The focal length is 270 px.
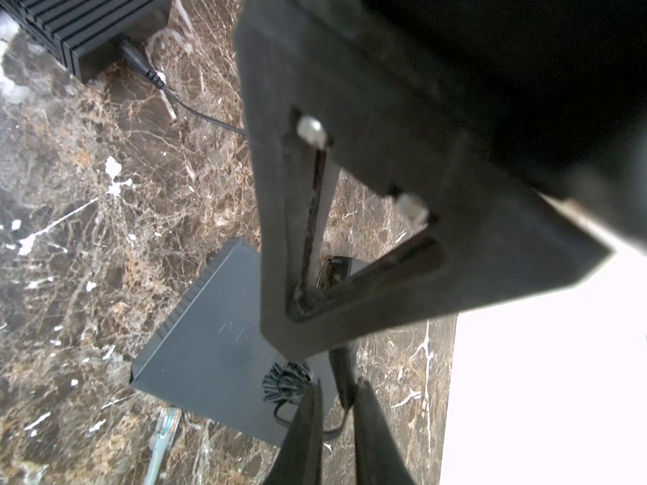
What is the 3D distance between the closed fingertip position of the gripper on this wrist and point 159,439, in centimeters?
15.7

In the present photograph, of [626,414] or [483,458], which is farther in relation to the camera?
[483,458]

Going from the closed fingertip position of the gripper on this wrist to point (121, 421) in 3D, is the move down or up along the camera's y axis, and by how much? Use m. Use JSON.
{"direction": "down", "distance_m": 0.056}

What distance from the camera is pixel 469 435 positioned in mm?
451

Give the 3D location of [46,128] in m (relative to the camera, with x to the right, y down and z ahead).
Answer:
(-0.150, -0.058, 0.156)

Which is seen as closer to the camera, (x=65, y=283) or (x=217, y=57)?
(x=65, y=283)

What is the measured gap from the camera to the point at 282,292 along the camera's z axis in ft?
0.25

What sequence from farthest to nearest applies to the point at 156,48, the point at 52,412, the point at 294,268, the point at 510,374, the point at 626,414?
the point at 510,374
the point at 626,414
the point at 156,48
the point at 52,412
the point at 294,268

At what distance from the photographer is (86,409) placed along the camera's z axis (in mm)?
168

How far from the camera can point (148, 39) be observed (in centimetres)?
18.2

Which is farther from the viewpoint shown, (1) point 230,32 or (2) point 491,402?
(2) point 491,402

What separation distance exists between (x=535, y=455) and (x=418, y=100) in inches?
21.77

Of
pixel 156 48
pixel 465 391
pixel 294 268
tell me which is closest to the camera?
pixel 294 268

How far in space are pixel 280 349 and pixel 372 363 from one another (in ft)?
0.88

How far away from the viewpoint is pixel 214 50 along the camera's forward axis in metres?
0.21

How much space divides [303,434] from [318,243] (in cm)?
4.6

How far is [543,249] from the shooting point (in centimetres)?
3.6

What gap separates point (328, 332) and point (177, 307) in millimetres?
150

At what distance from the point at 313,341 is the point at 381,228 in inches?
10.39

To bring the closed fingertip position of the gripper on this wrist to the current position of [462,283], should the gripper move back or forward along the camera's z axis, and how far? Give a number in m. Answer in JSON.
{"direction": "back", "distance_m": 0.049}

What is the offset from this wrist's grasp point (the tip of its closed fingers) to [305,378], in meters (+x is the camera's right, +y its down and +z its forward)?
(-0.016, 0.037, 0.092)

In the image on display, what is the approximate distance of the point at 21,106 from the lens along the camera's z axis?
0.492 ft

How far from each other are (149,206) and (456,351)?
517 millimetres

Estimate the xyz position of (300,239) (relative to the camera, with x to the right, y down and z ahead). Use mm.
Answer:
(-6, -1, 71)

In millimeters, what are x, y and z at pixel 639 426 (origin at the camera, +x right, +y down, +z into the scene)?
(389, 212, 312)

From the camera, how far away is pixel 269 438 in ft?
0.70

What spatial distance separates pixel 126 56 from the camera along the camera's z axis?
0.16m
